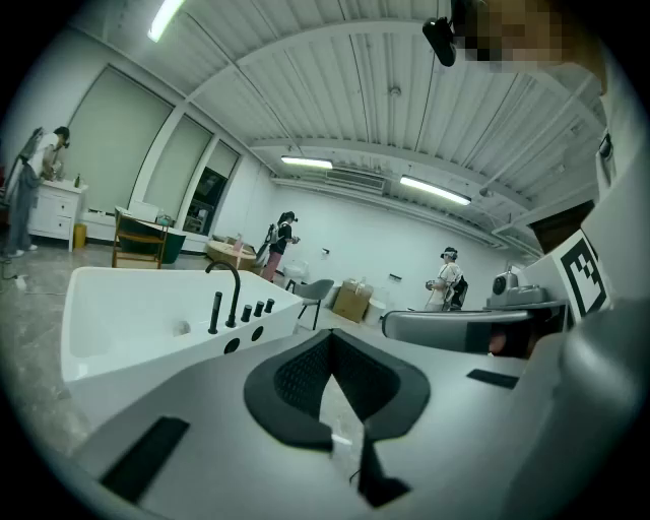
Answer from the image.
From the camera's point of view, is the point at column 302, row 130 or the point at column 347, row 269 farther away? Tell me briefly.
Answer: The point at column 347, row 269 is deeper.
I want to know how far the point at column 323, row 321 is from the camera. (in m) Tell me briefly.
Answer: It's about 2.31 meters away.
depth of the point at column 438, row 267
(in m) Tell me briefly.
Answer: Maybe 3.04 meters.
